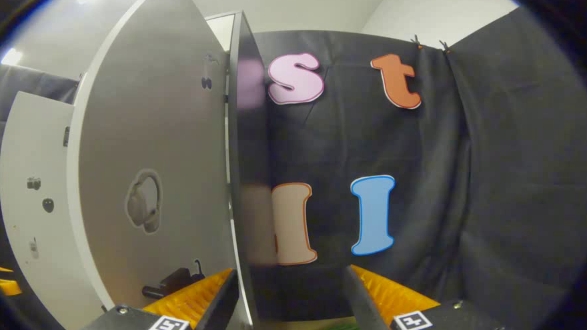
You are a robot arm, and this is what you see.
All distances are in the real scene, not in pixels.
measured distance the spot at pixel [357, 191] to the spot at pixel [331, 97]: 37.2 cm.
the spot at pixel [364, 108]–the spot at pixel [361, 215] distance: 42.2 cm.
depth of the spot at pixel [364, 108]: 70.3 cm.
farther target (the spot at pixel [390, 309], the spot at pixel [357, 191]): The spot at pixel [357, 191].
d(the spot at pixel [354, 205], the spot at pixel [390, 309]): 62.5 cm.
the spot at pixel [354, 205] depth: 67.9 cm.
